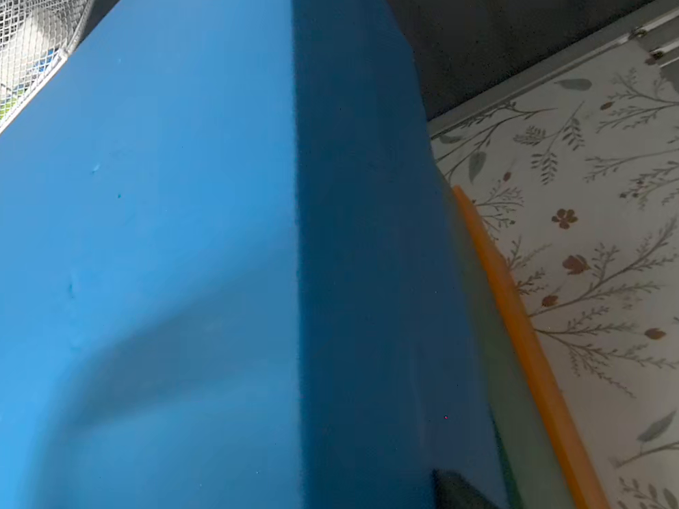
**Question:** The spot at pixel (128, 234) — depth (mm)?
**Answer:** 119

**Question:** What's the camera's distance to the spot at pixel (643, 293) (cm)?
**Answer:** 40.4

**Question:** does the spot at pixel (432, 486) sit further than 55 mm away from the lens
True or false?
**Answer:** true

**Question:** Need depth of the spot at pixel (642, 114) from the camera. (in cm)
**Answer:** 46.0

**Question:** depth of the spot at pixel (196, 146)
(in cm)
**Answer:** 12.0

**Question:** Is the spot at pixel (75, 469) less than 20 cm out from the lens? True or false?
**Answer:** true

